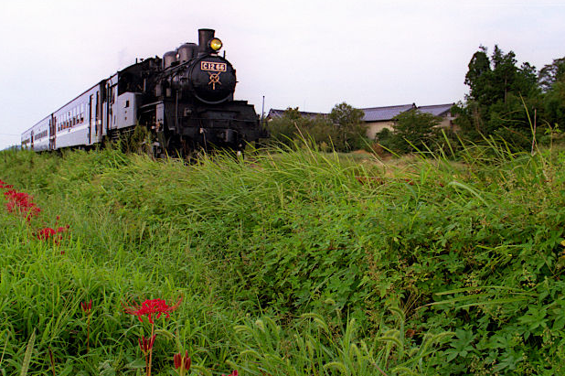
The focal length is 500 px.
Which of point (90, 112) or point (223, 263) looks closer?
point (223, 263)

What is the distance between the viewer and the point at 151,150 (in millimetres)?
11966

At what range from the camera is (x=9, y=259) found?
3.46 meters

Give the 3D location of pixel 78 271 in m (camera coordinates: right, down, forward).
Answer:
(-1.22, 0.50, 3.05)

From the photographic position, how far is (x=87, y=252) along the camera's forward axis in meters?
4.15

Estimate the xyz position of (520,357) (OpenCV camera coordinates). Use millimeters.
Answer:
(1096, 778, 2223)

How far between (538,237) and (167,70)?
41.4 ft

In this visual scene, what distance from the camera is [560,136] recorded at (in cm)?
347

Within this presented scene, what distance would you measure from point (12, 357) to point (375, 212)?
2207mm

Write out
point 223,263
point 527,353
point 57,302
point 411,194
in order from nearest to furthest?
point 527,353 < point 57,302 < point 411,194 < point 223,263

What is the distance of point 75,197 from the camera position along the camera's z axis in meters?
7.79

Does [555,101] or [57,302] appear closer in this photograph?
[57,302]

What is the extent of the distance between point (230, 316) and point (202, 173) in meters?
3.74

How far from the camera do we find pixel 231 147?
41.3 ft

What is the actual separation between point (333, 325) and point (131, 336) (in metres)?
1.10

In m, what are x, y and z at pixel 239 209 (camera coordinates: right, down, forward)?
(-0.43, 0.22, 5.13)

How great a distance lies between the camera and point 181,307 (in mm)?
3015

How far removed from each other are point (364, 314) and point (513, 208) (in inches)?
42.0

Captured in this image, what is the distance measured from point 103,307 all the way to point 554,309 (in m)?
2.30

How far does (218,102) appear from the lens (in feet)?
42.1

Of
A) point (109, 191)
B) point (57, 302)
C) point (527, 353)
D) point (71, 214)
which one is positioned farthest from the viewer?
point (109, 191)

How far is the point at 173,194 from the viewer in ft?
20.3
